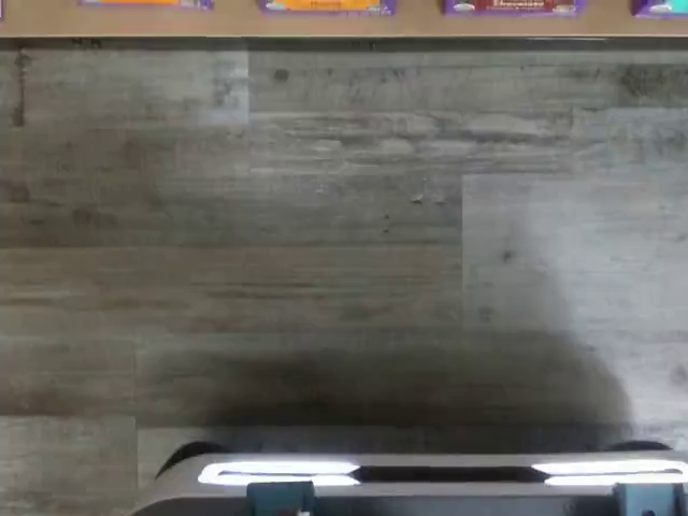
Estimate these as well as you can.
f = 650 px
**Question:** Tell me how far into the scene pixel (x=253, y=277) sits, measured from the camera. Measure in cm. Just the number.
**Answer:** 76.8

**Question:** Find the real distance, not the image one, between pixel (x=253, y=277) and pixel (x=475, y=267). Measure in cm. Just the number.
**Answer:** 26.4

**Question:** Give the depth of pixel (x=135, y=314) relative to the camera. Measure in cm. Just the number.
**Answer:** 77.2

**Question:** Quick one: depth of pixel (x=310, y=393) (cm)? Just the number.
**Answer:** 77.4

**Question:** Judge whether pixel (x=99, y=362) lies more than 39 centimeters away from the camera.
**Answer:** Yes.

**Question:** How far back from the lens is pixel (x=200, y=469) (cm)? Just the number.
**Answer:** 52.5

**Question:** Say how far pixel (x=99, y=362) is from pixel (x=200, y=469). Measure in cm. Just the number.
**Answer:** 31.2

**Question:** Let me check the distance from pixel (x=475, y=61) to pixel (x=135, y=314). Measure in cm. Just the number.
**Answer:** 49.6

